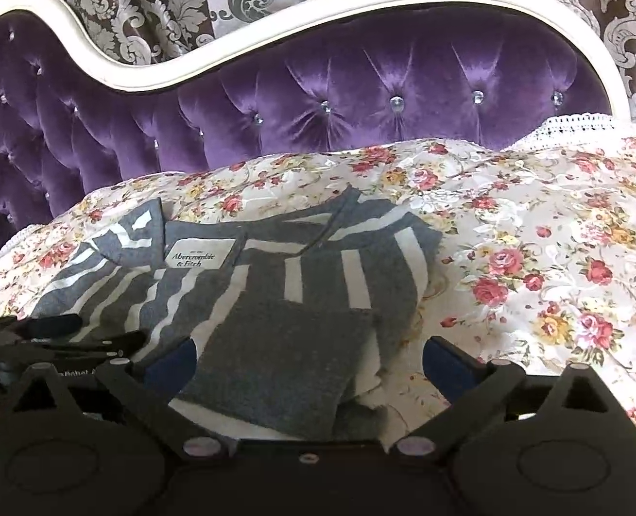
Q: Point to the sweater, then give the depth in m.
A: (354, 259), 0.25 m
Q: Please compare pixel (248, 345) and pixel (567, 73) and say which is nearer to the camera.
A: Pixel (248, 345).
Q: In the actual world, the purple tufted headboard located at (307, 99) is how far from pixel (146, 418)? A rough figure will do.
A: Roughly 0.41 m.
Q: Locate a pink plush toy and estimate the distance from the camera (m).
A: Not in the image.
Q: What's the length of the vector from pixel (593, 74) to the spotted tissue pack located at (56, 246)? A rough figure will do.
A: Can't see any spotted tissue pack.
